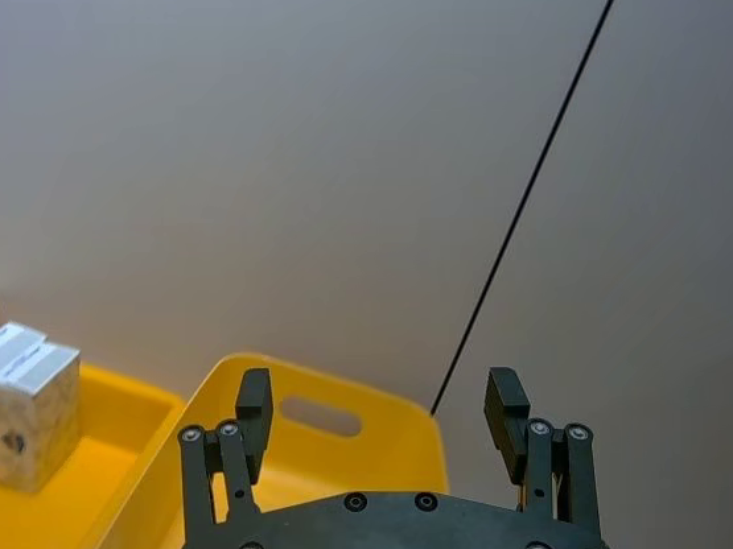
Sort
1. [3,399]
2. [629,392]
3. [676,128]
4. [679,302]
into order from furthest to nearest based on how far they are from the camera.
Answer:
1. [629,392]
2. [679,302]
3. [676,128]
4. [3,399]

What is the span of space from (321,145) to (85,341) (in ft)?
1.019

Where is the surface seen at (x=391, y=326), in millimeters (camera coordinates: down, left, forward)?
(47, -22, 469)

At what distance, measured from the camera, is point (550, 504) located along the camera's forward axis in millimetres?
130

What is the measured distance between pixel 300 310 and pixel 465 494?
0.255 metres

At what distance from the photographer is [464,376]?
1.575 ft

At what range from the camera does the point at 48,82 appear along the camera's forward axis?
0.418m

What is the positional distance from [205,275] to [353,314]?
139mm

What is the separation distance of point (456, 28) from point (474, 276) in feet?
0.635

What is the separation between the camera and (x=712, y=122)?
38.4cm

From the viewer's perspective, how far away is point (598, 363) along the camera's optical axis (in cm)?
46.3

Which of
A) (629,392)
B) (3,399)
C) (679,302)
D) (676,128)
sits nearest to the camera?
(3,399)

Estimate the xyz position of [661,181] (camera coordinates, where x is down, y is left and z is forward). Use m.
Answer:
(-0.071, -0.225, 0.403)

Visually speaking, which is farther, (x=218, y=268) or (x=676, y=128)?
(x=218, y=268)

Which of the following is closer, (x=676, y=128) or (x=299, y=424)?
(x=676, y=128)

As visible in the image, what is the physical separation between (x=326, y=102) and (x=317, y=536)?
1.146ft

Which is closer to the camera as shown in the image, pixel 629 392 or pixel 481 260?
pixel 481 260

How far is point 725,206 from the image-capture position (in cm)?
40.5

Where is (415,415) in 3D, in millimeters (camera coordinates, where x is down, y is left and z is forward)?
(129, -44, 475)

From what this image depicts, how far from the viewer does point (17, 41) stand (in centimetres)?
40.9

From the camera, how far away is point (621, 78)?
38.0 centimetres

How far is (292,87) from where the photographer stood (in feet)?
1.323

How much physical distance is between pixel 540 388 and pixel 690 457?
0.158 metres
